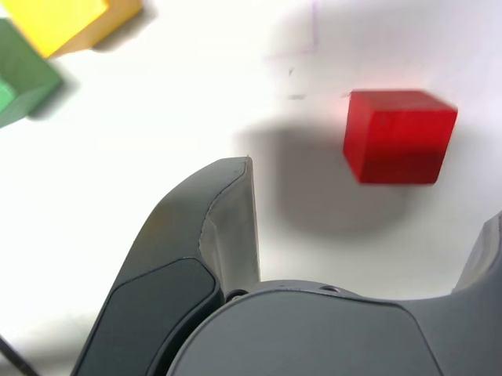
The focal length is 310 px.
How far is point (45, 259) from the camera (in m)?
0.257
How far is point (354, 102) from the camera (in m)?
0.168
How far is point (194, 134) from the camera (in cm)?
19.3
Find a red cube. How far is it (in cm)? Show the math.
Location: (398, 135)
Edges: (345, 135), (450, 138)
Size in pixels = √((450 − 345)² + (138 − 135)²) = 105 px
True size ≈ 5.3 cm
Depth = focal length × true size ÷ size in pixels = 310 × 5.3 ÷ 105 = 15.6 cm
